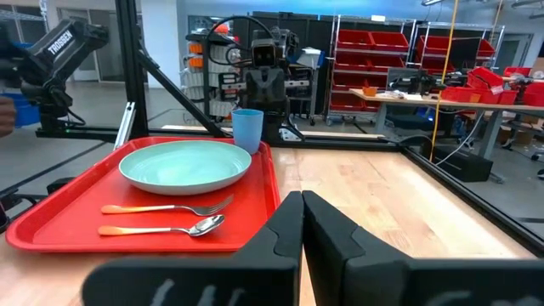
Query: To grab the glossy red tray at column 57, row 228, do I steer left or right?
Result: left
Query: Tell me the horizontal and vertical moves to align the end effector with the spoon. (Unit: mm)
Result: left: 99 mm / down: 165 mm
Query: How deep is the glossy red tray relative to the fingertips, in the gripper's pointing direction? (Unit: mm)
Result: 214 mm
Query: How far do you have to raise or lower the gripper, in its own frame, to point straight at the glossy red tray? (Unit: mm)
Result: down: 167 mm
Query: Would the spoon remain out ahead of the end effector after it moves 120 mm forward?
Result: yes
